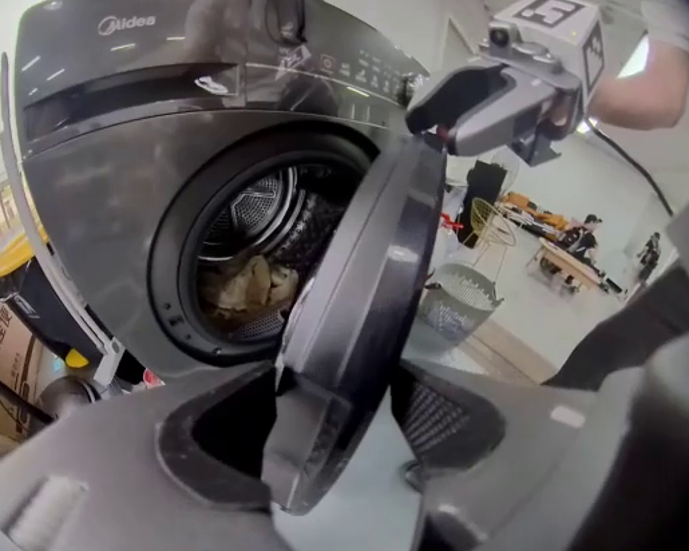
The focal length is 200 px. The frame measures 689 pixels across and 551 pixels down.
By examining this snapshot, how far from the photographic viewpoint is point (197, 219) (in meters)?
0.173

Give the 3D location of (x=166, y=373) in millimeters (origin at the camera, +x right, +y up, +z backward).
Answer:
(-275, -160, -232)

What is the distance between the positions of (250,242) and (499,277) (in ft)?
7.413

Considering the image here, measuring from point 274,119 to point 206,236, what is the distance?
14.4cm

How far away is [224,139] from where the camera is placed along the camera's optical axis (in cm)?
13.9

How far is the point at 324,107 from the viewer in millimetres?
179

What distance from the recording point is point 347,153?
247mm

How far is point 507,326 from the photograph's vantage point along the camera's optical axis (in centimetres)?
118.9

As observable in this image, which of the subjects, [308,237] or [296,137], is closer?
[296,137]

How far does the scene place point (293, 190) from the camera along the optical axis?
27.51 inches

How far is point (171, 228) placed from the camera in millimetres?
155

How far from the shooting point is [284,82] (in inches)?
5.39

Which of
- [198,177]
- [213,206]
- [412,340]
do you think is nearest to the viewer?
[198,177]

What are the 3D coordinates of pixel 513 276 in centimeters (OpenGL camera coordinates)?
(189.8, -2.4, -193.5)

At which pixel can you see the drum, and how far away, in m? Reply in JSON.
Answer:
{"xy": [248, 285], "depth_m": 0.539}

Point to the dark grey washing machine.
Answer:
(138, 151)

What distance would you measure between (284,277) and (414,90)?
55.1 cm

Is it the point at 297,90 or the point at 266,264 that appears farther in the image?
the point at 266,264

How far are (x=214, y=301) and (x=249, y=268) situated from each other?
0.138m
